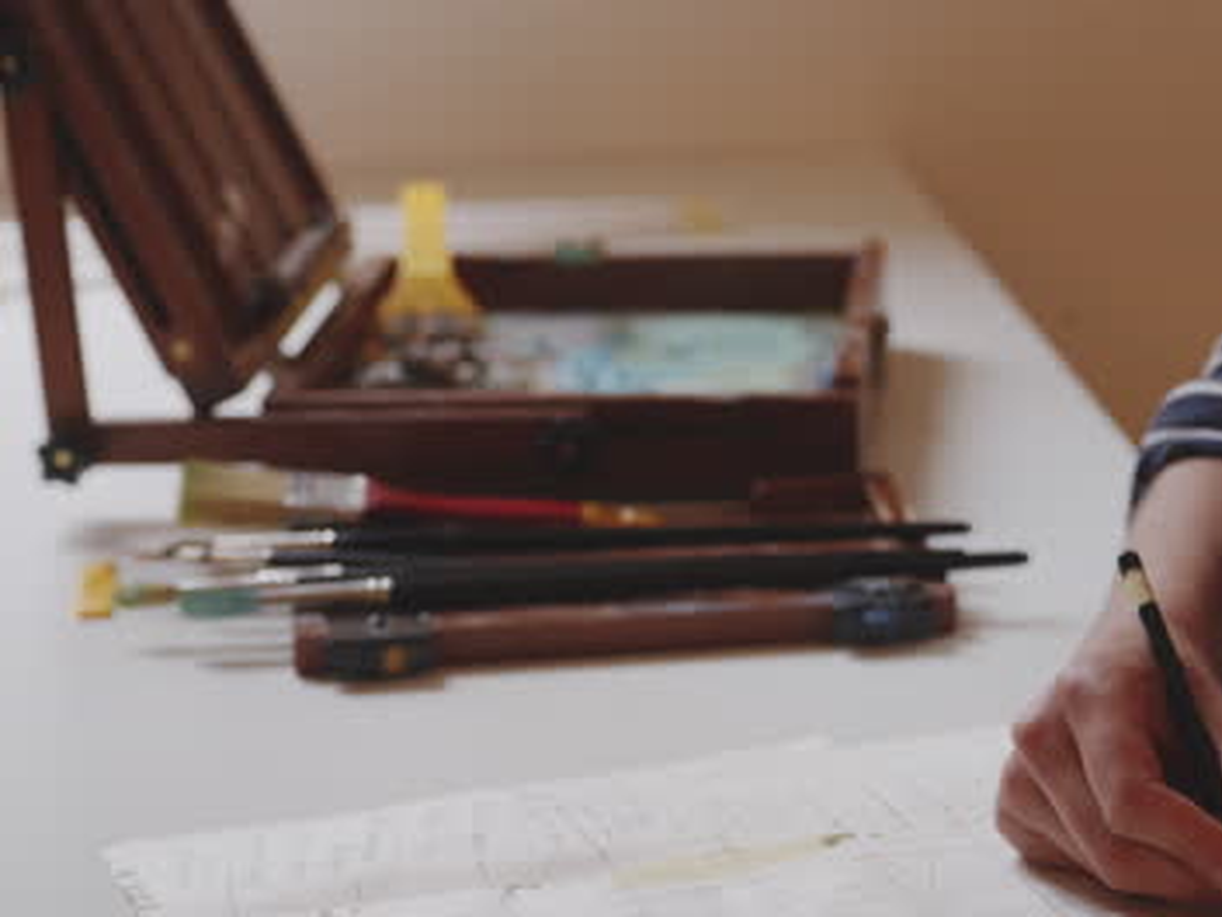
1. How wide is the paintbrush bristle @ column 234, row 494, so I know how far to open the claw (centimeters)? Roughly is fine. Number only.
2
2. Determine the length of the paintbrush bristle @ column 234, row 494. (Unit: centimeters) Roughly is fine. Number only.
4
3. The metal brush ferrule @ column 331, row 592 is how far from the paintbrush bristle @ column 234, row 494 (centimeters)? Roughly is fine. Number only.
11
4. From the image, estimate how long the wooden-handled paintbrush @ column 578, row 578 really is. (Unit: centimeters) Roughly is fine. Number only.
31
